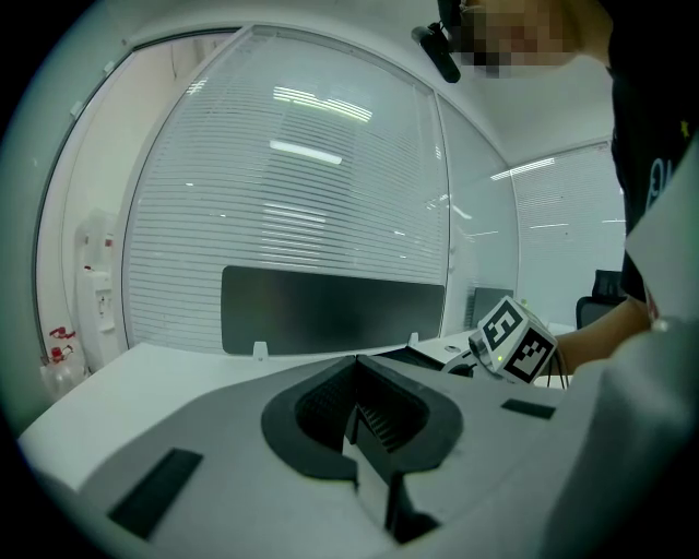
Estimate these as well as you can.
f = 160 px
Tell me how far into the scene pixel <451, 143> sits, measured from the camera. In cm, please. 75.8
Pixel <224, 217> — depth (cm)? 37.3
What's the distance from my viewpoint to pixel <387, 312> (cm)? 55.1
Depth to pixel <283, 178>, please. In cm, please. 43.6
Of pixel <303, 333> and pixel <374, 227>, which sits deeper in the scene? pixel <374, 227>
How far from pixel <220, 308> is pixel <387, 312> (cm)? 51.4
